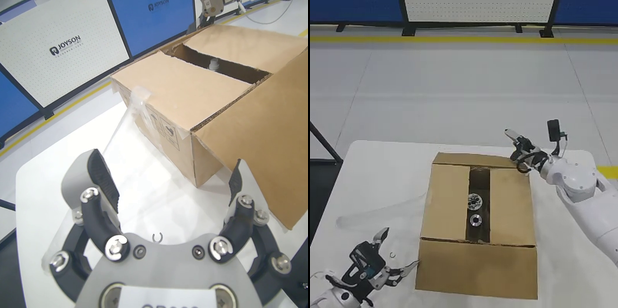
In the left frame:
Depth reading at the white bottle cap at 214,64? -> Around 295 millimeters.
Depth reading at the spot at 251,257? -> Around 187 millimeters.
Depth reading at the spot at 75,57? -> Around 1888 millimeters.
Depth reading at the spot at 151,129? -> Around 270 millimeters.
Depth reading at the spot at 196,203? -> Around 257 millimeters.
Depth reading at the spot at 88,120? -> Around 1771 millimeters.
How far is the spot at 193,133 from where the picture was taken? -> Its depth is about 144 millimeters.
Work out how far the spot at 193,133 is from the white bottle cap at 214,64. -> I'd say 253 millimeters.
